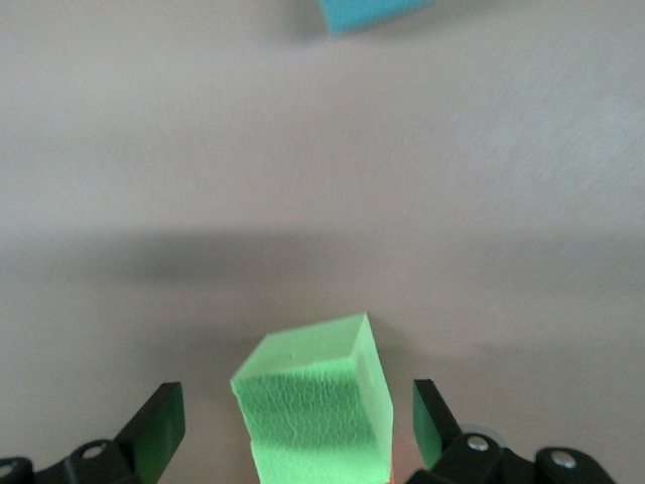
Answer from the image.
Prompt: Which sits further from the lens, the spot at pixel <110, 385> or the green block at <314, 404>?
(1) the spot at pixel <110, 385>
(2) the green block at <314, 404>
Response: 1

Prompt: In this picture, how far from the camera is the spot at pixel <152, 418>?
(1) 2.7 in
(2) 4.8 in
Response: 2

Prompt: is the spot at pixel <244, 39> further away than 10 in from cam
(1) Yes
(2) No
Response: 2

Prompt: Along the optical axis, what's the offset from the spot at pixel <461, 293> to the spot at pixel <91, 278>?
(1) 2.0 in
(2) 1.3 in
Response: 2

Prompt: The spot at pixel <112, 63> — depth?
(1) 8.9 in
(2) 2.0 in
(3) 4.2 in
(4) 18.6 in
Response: 1

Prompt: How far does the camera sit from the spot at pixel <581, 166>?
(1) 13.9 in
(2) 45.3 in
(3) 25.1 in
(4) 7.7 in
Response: 4

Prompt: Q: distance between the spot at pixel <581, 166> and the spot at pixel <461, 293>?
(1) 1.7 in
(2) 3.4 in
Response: 2

